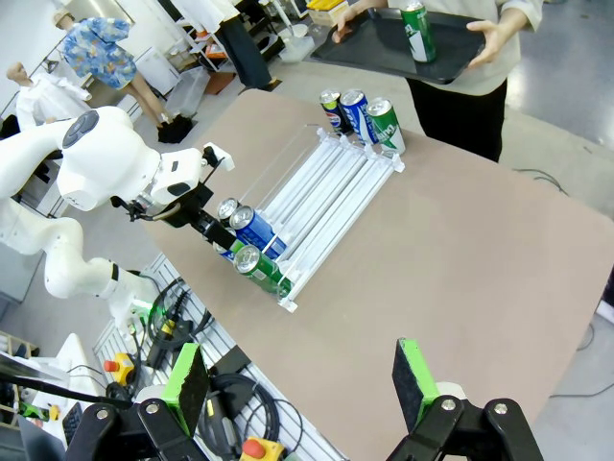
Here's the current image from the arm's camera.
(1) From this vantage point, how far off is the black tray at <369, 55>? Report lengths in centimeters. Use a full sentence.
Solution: The black tray at <369, 55> is at a depth of 73.7 centimeters.
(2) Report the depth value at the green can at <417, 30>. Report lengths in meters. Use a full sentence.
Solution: Relative to the camera, the green can at <417, 30> sits at a depth of 0.567 meters.
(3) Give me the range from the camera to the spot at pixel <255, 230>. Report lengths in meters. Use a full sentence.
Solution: Looking through the camera, the spot at pixel <255, 230> is about 0.640 meters away.
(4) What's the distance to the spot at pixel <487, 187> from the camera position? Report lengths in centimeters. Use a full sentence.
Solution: From the lens, the spot at pixel <487, 187> is about 59.9 centimeters away.
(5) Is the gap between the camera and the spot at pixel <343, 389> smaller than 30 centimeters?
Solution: no
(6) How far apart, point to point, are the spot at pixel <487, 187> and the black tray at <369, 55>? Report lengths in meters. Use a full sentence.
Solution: The black tray at <369, 55> lies at a distance from the spot at pixel <487, 187> of about 0.413 meters.
